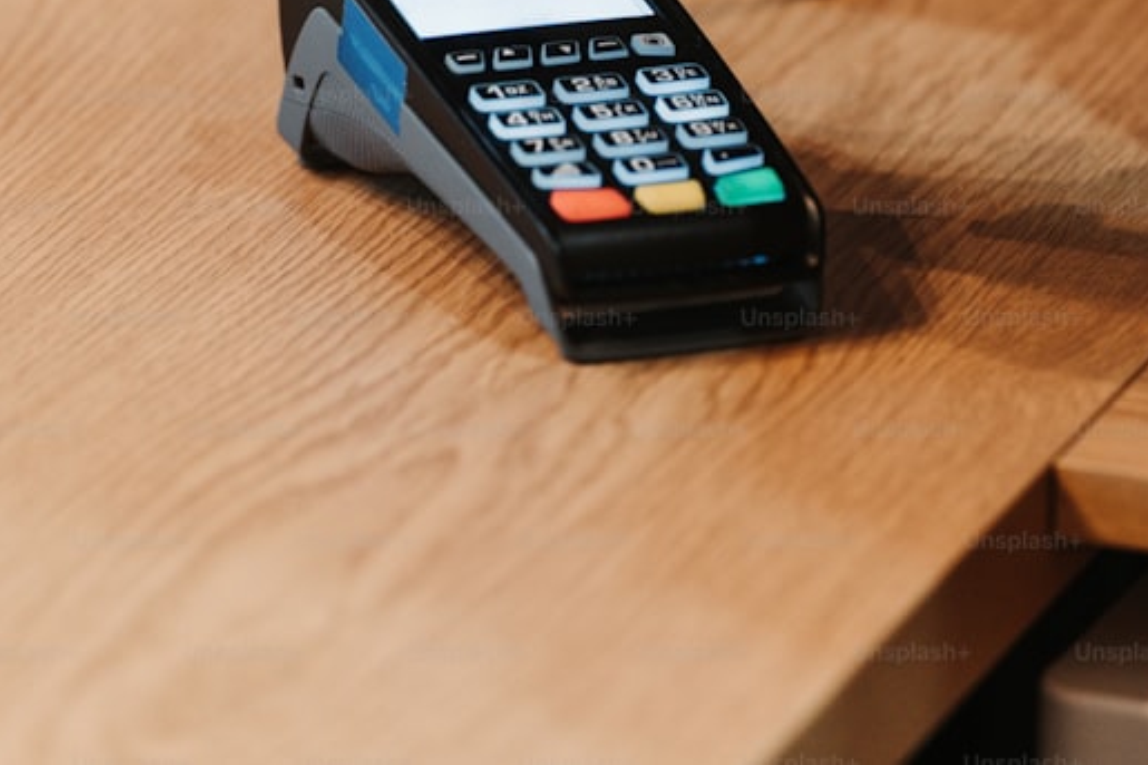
Measure the straight-line distance from the terminal keypad at (x=618, y=126) to the card payment terminal at (x=558, y=128). Report lengths in cm. Reply in plain English.

Just about 1.5cm.

Say the depth of the card payment terminal. Report lengths in cm. Reply in plain English.

It's about 98.1cm away.

how far away is the spot at pixel (x=137, y=413) from the camera in this shot
Report lengths in cm. Reply in plain English.

Depth: 91.7cm.

What depth would a depth sensor at the camera report for the terminal keypad in cm? Reply in plain English.

98.3cm from the camera.

What distance separates the spot at pixel (x=745, y=188) from the camera in cm? Reply in plain English.

About 95.7cm from the camera.

depth of the spot at pixel (x=589, y=375)
Report lengths in cm. Reply in plain English.

It's 94.0cm away.

